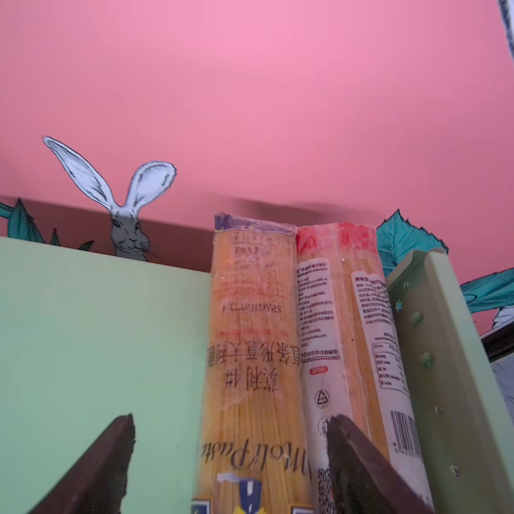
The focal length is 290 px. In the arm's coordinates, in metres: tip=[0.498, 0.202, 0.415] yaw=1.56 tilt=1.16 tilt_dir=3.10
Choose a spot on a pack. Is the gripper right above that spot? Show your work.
Pack: at (248, 333)
Where the gripper would land: (215, 467)
Gap right in the picture: about 0.022 m
Gap up in the picture: about 0.074 m
Picture right, in the arm's axes = (cos(yaw), sin(yaw)) = (cos(1.56), sin(1.56)) = (0.011, 1.000)
Picture up, in the arm's axes = (-sin(yaw), cos(yaw)) = (-1.000, 0.011)
Move = gap right * picture right + gap up * picture up = 0.022 * (0.011, 1.000) + 0.074 * (-1.000, 0.011) = (-0.074, 0.023) m
Goal = tip + move = (0.498, 0.202) + (-0.074, 0.023) = (0.424, 0.225) m
Length of the move = sqrt((-0.074)^2 + 0.023^2) = 0.077 m
Lined up (within 0.02 m)? 0.077 >= 0.02, so no
